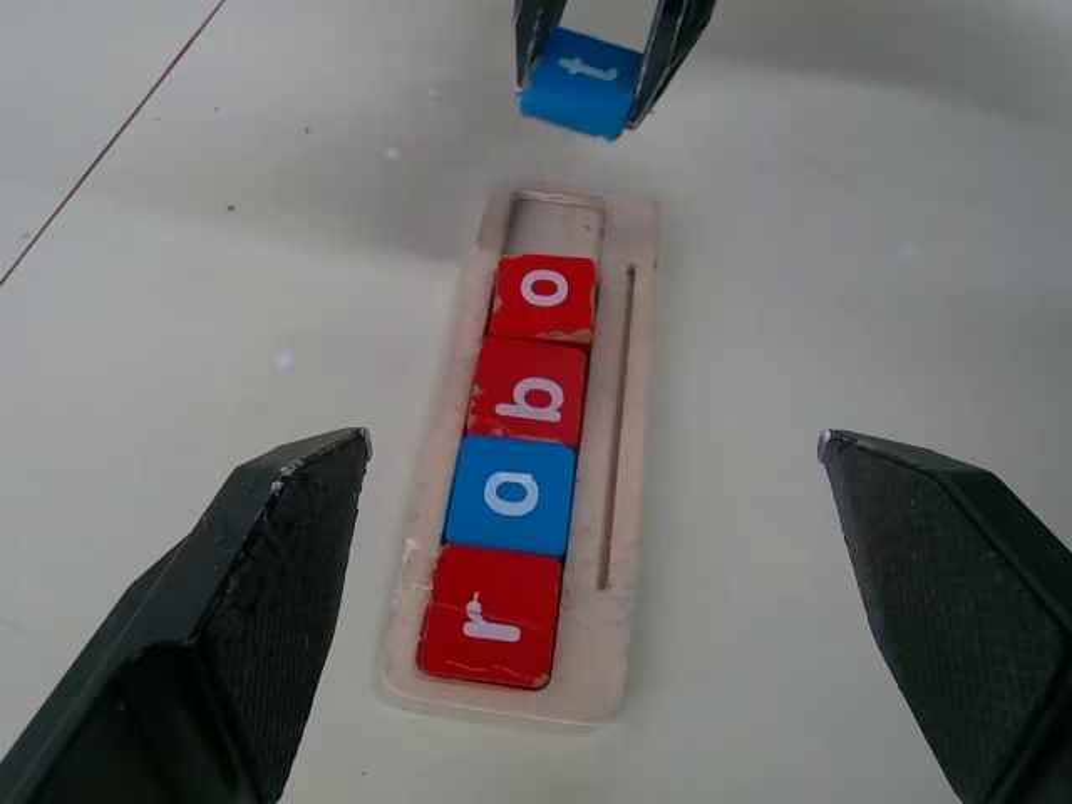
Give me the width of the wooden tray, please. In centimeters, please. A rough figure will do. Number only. 6
